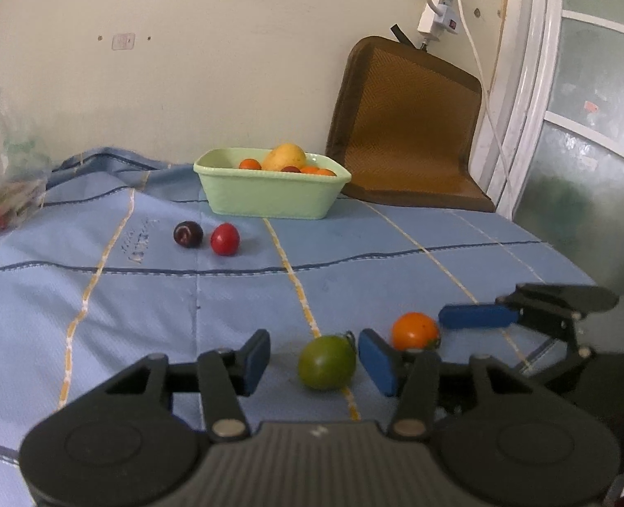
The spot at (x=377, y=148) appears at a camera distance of 537 mm.
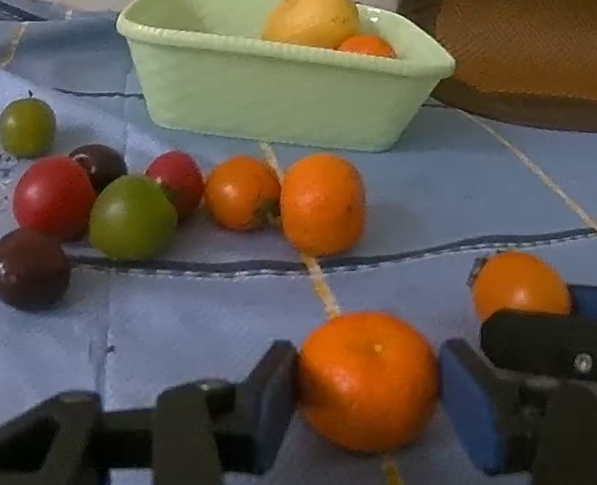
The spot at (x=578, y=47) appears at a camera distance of 521 mm.
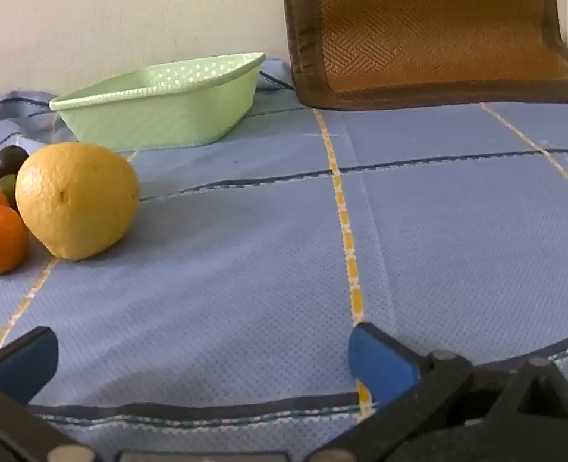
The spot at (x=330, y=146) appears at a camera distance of 321 mm.
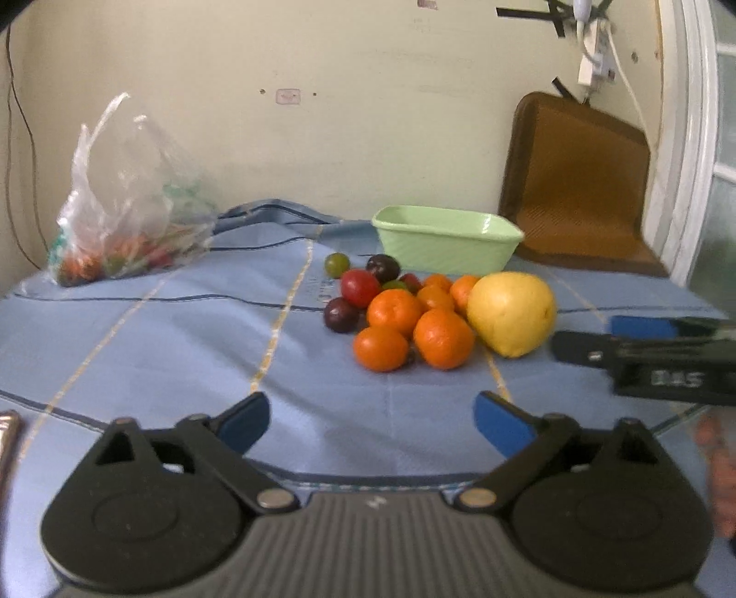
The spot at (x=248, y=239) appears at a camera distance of 446 mm.
